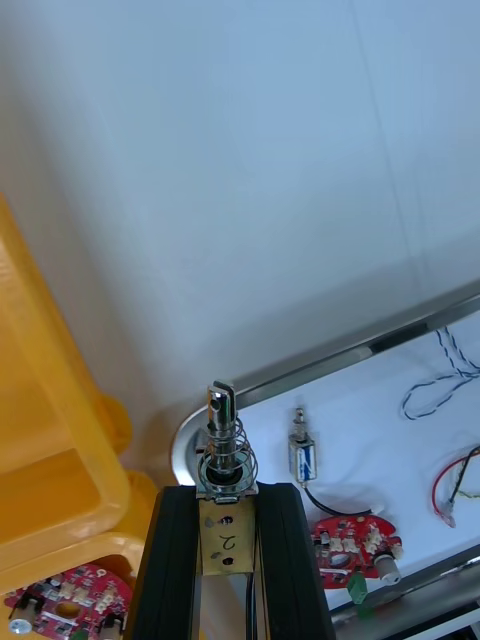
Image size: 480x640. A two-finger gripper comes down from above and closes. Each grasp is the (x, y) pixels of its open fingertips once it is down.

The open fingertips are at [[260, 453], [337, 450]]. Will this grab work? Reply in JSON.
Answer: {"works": true}

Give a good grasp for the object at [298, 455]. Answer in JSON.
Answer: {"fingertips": [[273, 456], [325, 450]]}

